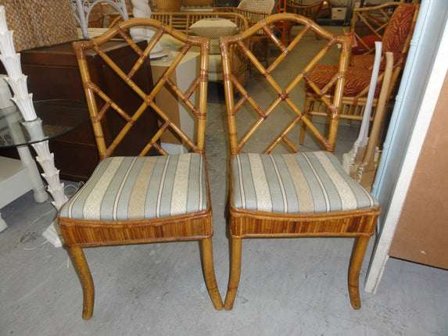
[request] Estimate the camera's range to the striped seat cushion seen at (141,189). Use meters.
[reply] 1.29
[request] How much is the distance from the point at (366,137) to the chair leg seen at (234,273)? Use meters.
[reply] 0.86
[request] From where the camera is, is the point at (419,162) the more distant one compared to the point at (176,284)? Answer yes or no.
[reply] no
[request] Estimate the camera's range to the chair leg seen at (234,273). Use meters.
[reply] 1.36
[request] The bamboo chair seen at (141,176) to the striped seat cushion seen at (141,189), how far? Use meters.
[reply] 0.08
